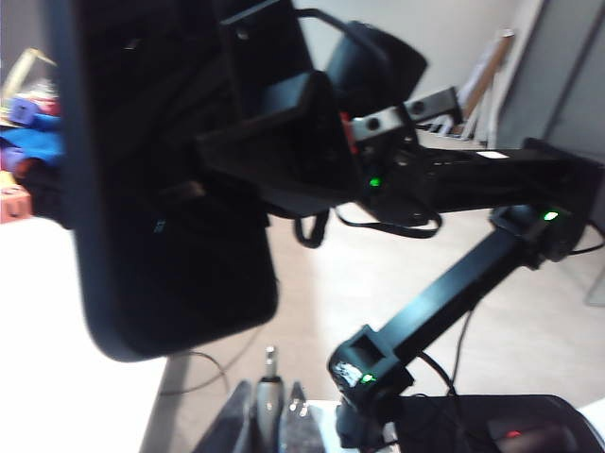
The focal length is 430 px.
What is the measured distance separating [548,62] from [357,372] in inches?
190.08

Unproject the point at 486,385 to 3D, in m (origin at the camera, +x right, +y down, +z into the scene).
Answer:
(0.745, 0.671, 1.829)

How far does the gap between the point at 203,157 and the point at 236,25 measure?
0.101m

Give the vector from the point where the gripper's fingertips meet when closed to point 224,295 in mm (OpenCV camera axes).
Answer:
(-17, -17, 34)

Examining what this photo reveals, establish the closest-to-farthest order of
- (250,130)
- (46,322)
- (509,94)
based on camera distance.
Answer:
(250,130) < (46,322) < (509,94)

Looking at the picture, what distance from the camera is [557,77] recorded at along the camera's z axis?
4189mm

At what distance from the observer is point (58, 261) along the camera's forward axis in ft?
2.392

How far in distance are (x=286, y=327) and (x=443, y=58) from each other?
3.817m

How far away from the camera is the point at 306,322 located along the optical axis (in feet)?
6.345

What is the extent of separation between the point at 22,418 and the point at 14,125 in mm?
647

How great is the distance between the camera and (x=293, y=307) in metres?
2.013

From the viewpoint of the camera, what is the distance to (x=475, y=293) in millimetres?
535

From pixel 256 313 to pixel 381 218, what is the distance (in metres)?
0.225

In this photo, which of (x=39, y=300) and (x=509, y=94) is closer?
(x=39, y=300)

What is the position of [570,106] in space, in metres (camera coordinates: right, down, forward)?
(2.433, -1.140, 4.038)

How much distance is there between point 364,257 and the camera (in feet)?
8.453

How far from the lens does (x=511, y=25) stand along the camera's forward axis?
4.707m

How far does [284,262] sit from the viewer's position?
7.645ft

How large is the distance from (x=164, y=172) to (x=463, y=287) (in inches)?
18.93

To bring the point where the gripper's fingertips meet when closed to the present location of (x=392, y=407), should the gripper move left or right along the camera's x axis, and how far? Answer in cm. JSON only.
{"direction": "right", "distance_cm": 10.1}

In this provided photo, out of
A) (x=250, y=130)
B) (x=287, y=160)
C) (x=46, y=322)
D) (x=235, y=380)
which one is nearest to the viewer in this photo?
(x=250, y=130)

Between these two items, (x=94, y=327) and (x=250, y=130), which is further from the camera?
(x=250, y=130)

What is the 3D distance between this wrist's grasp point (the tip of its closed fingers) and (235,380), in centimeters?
158.7

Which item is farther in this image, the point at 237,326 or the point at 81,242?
the point at 237,326

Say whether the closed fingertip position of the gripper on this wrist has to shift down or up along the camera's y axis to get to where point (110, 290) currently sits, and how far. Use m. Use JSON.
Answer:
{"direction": "up", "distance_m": 0.025}

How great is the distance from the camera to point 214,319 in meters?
0.122

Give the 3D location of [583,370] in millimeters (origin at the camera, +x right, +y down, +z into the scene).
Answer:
(1297, 680, 2045)
